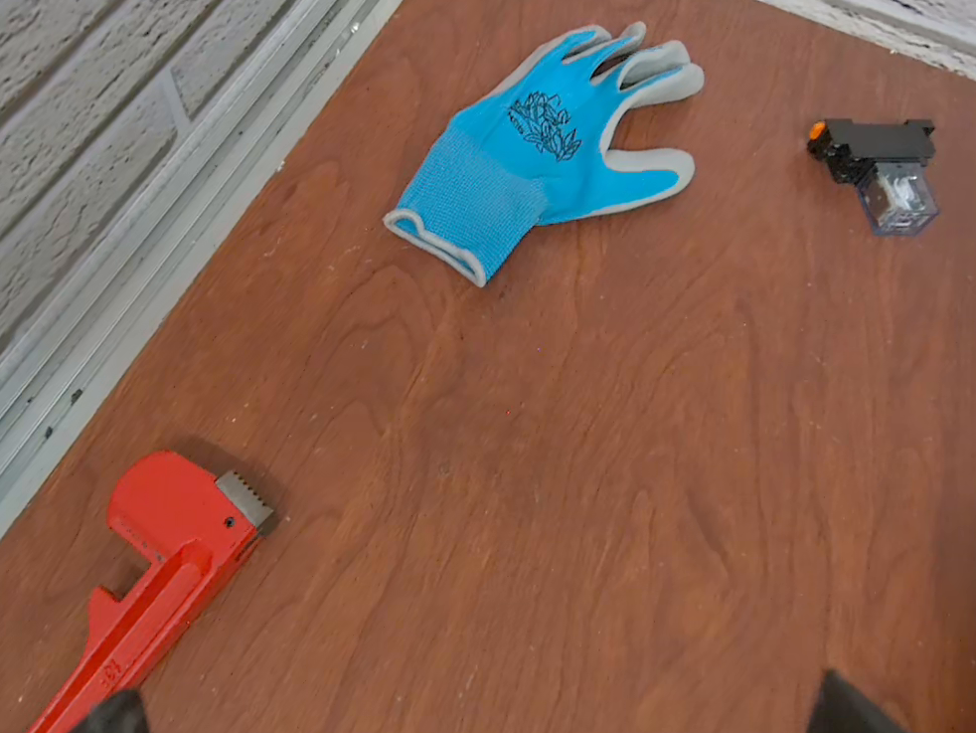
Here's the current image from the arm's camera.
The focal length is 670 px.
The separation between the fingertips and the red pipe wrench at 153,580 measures 21.2 centimetres.
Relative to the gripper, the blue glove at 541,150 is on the right.
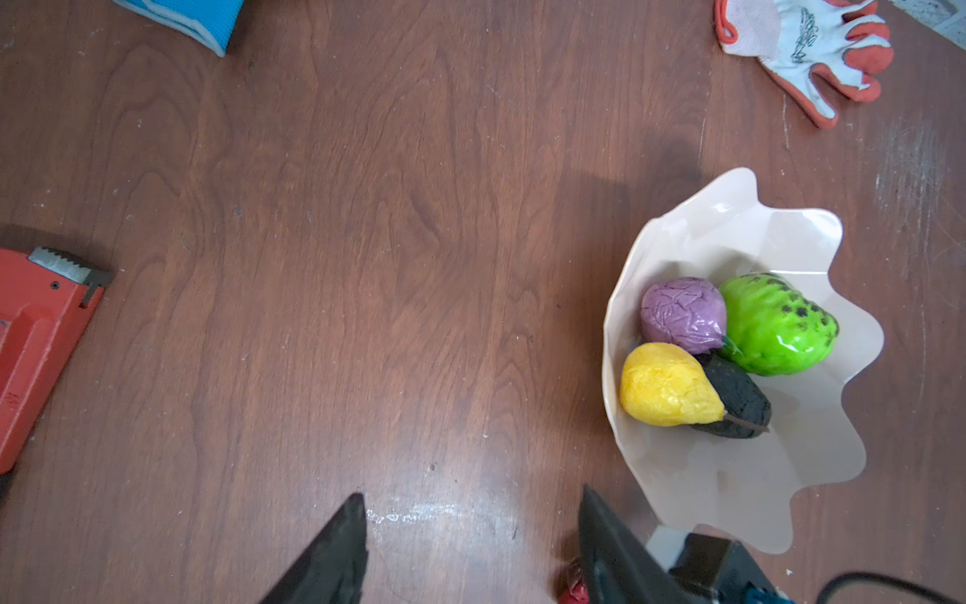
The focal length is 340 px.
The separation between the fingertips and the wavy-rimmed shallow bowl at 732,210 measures 29.5 centimetres.
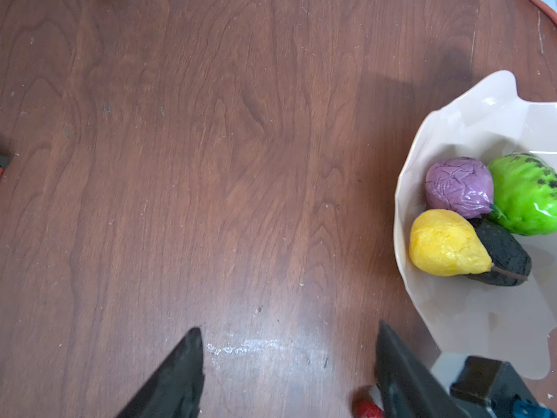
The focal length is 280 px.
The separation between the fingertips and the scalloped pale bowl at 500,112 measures 31.0 centimetres.
